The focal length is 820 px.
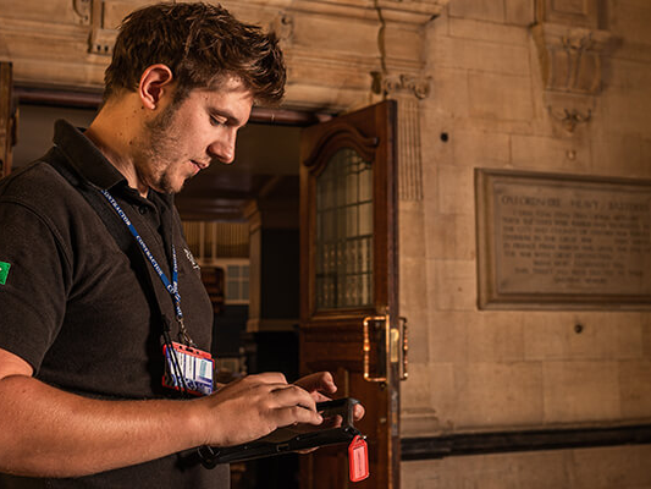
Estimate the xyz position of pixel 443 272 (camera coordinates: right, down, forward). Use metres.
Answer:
(0.75, 0.17, 5.10)

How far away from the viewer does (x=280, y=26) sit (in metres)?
4.91

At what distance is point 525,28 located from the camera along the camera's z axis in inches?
217

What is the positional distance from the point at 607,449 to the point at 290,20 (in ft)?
11.3

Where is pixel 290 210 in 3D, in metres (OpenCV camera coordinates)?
(-0.49, -0.47, 11.51)

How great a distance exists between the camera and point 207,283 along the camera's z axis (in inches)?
632

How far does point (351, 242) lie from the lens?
4.92m

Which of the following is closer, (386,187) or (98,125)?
(98,125)

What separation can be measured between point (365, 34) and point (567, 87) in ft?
4.86

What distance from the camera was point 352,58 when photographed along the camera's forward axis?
200 inches

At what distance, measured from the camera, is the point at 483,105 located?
5.34 meters

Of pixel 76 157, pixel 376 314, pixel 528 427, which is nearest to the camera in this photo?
pixel 76 157

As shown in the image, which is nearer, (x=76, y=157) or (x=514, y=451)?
(x=76, y=157)

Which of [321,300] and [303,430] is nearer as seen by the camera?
[303,430]

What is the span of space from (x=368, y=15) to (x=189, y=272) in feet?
13.1

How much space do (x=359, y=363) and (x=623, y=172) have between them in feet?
8.21

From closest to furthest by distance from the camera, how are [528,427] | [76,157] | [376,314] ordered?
1. [76,157]
2. [376,314]
3. [528,427]

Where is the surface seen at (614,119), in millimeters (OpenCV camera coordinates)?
(2048, -887, 5665)

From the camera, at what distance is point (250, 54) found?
129 centimetres

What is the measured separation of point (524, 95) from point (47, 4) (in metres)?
3.02

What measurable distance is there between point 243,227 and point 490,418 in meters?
12.2

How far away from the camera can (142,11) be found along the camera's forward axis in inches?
51.9

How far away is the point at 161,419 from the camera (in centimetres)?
102
